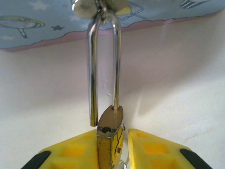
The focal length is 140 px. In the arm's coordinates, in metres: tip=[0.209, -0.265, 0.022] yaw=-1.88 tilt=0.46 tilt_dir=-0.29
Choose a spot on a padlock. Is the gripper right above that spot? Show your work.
Padlock: at (111, 134)
Spot straight below the gripper: (114, 135)
Error right in the picture ~ -0.001 m
Error up in the picture ~ 0.010 m
Picture right, in the arm's axes = (cos(yaw), sin(yaw)) = (cos(-1.88), sin(-1.88)) = (-0.304, -0.953)
Picture up, in the arm's axes = (-sin(yaw), cos(yaw)) = (0.953, -0.304)
Move = error right * picture right + error up * picture up = -0.001 * (-0.304, -0.953) + 0.010 * (0.953, -0.304) = (0.010, -0.002) m
Target = tip + move = (0.209, -0.265) + (0.010, -0.002) = (0.219, -0.267) m
Length of the move = sqrt(0.010**2 + (-0.002)**2) = 0.010 m
Lined up (within 0.02 m)? 0.010 < 0.02, so yes
